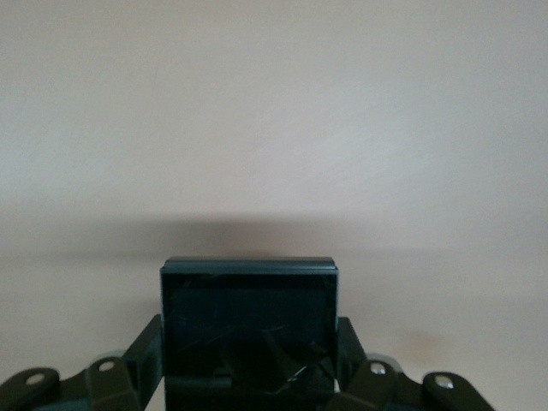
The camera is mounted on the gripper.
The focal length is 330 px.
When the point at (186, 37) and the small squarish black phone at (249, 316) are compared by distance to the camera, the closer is the small squarish black phone at (249, 316).
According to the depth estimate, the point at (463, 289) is nine inches from the camera.
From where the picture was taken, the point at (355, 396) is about four inches away.
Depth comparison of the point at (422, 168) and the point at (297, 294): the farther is the point at (422, 168).
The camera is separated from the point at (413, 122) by nine inches.
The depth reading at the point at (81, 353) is nine inches.
